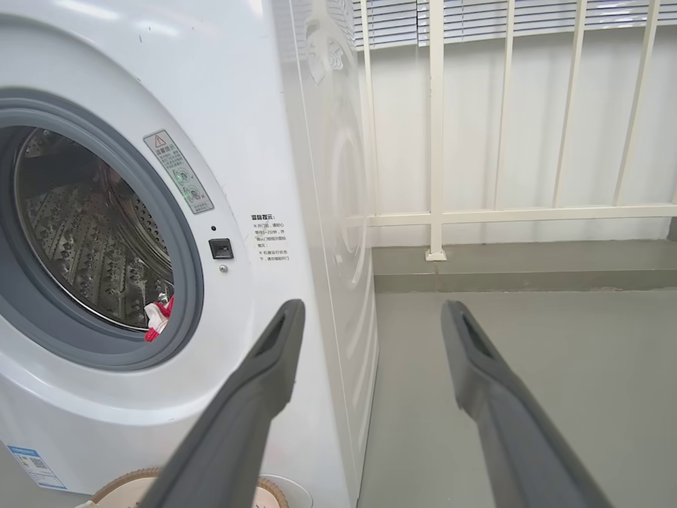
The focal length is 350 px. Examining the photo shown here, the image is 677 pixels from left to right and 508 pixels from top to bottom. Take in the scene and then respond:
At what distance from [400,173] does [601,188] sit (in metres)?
0.666

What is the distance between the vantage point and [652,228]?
1103 mm

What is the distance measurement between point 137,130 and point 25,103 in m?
0.117

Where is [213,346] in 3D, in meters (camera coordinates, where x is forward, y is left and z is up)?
(0.419, 0.148, -0.110)

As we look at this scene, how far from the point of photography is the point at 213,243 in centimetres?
35.9

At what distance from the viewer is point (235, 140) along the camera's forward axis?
29.4 centimetres

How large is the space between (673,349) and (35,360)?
1.238 metres

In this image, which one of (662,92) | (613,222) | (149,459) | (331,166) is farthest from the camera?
(613,222)

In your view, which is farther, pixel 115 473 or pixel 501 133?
pixel 501 133

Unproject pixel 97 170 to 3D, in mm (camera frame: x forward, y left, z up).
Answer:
(671, 458, 159)

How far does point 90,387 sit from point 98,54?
0.430 m

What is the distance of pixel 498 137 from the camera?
106.1 centimetres

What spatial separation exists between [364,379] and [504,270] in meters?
0.679

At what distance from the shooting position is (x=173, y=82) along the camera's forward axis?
0.937 ft

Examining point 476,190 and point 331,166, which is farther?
point 476,190

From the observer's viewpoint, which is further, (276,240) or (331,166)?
(331,166)

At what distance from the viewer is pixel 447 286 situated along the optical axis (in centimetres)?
110.0

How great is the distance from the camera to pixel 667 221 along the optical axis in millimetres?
1086

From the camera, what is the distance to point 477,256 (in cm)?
116.3

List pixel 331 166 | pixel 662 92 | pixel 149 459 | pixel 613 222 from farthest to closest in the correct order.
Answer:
pixel 613 222 → pixel 662 92 → pixel 149 459 → pixel 331 166

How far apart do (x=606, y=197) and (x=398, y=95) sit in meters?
0.766

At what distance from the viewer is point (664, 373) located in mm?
679

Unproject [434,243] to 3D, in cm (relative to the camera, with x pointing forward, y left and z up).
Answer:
(112.8, -32.1, 3.6)
